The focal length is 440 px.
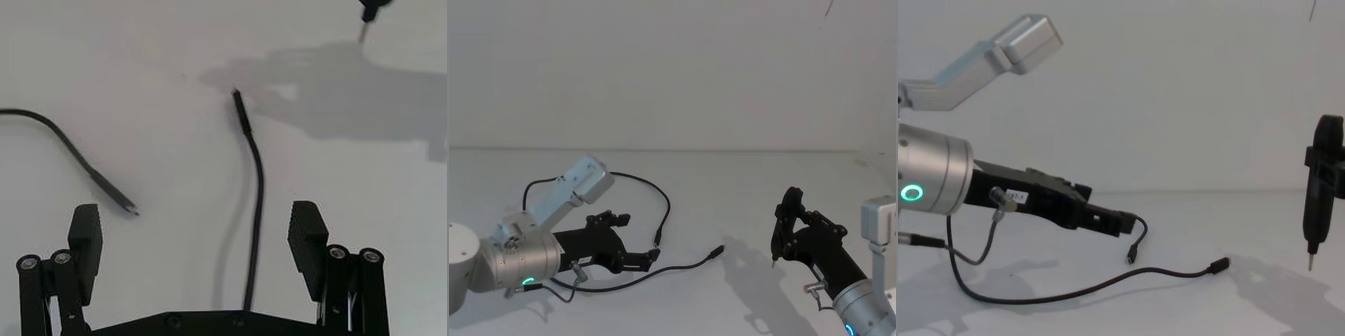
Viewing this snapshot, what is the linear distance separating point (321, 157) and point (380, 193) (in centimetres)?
4.5

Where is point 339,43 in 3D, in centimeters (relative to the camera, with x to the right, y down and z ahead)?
(10.2, -11.0, 40.5)

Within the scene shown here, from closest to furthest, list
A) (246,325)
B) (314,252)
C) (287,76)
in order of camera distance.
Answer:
(246,325) → (314,252) → (287,76)

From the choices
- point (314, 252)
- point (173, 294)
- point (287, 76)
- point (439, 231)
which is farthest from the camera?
point (287, 76)

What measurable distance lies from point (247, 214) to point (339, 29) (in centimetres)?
22.7

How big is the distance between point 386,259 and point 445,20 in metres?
0.285

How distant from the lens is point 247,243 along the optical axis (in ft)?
0.878

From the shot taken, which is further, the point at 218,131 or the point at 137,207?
the point at 218,131

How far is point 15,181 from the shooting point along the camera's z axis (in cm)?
27.8

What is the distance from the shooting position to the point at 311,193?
29.6cm

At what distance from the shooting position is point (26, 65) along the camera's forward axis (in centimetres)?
35.6

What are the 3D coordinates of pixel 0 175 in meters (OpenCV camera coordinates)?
(-0.148, 0.005, 0.282)

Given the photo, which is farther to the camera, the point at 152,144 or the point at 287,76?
the point at 287,76

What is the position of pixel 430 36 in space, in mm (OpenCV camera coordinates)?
(188, -120, 423)

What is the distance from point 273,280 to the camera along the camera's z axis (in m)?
0.254

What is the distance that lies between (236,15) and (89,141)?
20.3cm

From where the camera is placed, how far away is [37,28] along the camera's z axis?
392mm

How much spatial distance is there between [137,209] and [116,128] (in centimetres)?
7.2

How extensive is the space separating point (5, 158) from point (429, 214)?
282mm

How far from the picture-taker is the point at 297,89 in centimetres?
36.0

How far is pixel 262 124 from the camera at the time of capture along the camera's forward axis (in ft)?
1.089

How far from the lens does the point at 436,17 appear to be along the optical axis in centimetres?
44.6

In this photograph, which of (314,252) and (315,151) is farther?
(315,151)
